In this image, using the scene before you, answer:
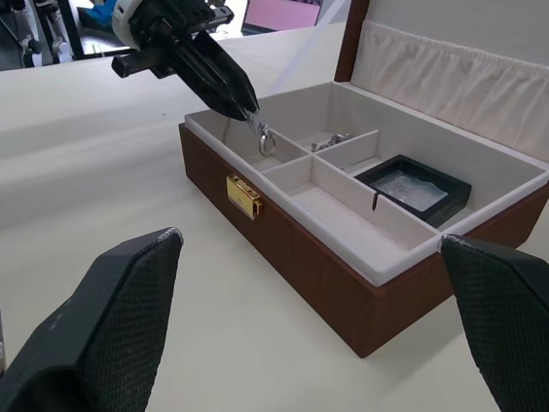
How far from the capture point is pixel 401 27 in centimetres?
33.7

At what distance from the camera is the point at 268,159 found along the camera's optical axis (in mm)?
358

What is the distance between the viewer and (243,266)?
25.2 centimetres

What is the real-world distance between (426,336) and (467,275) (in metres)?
0.14

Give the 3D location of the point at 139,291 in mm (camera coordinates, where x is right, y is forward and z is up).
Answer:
(-26, 73, -17)

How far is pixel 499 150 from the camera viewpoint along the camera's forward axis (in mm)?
261

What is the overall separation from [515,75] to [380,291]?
8.14 inches

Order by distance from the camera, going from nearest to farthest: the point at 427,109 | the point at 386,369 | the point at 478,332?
the point at 478,332, the point at 386,369, the point at 427,109

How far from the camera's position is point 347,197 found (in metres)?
0.29

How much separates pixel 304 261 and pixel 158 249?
0.451 ft

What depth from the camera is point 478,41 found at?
0.935 ft

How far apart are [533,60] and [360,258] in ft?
0.67

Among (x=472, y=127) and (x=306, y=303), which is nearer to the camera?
(x=306, y=303)

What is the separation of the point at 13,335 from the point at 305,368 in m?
0.16

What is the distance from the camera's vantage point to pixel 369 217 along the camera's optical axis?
27.7cm

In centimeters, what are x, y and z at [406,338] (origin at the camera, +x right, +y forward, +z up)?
(7.3, 20.5, -7.3)

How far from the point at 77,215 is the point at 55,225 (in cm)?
1.7

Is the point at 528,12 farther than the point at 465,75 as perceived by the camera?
No

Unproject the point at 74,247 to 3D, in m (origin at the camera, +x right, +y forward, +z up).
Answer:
(-0.141, 0.268, -0.030)

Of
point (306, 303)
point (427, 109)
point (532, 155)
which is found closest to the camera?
point (306, 303)

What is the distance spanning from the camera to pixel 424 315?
21.7cm

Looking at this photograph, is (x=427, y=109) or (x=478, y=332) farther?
(x=427, y=109)

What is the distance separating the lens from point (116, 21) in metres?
0.28
